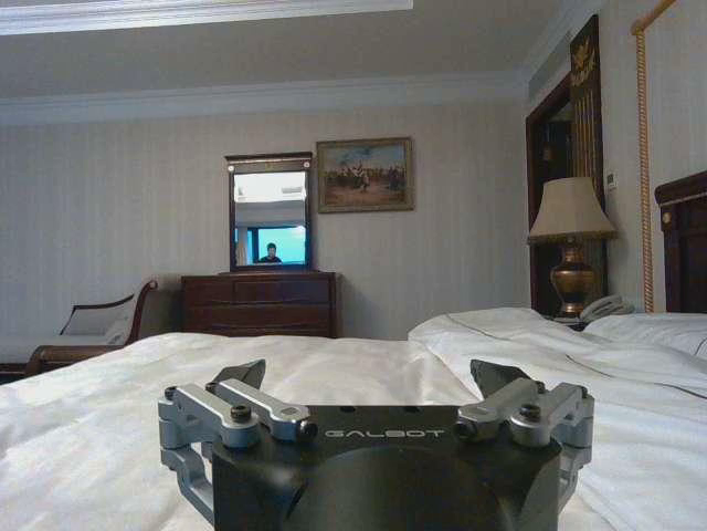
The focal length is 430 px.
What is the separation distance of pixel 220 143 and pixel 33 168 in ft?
5.411

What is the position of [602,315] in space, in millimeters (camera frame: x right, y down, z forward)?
(1089, 200, 1842)

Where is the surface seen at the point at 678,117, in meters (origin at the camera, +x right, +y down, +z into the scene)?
(1.316, -0.603, 1.707)

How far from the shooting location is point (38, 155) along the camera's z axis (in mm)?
3676

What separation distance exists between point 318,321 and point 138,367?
6.739ft

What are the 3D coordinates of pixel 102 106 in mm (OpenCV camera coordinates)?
(-2099, -1383, 3651)

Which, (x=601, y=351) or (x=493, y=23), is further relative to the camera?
(x=493, y=23)

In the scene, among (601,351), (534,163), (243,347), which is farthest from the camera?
(534,163)

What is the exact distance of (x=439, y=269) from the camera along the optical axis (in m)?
3.461

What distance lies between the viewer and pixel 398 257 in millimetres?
3485

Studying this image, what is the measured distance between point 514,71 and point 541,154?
28.32 inches

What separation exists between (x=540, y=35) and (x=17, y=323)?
4670mm

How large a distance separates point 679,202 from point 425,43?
2.021 m

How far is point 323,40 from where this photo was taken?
2913 millimetres

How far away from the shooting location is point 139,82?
11.201ft

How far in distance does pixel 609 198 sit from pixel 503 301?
1349mm

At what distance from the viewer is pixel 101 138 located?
364.7cm

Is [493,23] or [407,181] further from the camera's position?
[407,181]

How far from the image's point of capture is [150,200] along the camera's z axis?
3.614 metres

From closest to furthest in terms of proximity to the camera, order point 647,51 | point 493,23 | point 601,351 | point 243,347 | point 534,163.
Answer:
1. point 601,351
2. point 243,347
3. point 647,51
4. point 493,23
5. point 534,163

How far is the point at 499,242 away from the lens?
3.431 meters

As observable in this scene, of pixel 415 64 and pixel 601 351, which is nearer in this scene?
pixel 601 351

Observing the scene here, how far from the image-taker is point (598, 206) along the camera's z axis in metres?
2.110
